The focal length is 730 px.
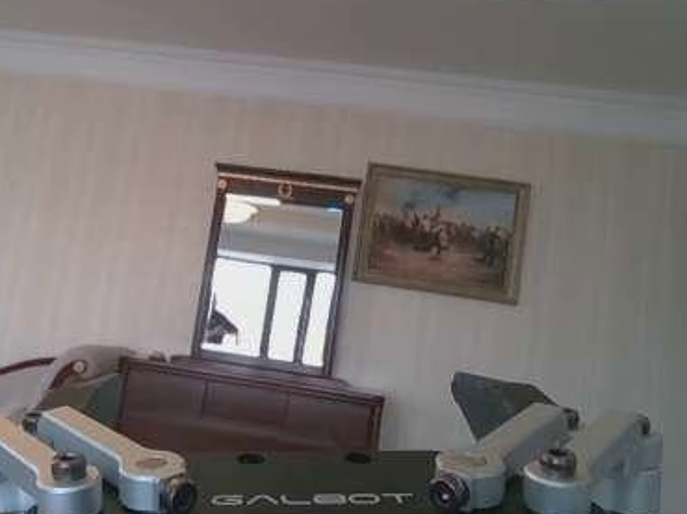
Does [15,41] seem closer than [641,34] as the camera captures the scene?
No

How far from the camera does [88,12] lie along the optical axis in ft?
11.20

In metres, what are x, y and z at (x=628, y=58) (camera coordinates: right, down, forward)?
(1.263, -0.893, 3.402)

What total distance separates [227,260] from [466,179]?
127.9cm

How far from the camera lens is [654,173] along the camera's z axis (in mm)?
3810

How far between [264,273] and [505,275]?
1.19 metres

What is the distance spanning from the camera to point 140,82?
150.47 inches

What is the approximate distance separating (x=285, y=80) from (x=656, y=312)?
216.1 centimetres

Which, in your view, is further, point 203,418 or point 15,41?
point 15,41

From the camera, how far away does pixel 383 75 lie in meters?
3.83

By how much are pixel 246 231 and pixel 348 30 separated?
1.10m

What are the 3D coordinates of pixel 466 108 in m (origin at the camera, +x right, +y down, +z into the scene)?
(0.625, -0.768, 3.837)

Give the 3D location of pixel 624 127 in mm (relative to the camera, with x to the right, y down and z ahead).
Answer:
(1398, -658, 3837)

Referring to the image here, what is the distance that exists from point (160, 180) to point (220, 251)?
0.51 m

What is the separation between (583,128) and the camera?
383.3cm

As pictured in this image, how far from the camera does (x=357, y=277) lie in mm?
3718

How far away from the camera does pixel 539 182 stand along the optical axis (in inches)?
149.45

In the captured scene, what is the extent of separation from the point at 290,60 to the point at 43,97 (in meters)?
1.37

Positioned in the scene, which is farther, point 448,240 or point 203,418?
point 448,240

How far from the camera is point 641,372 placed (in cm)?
368.9

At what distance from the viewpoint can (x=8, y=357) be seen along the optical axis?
11.915 ft
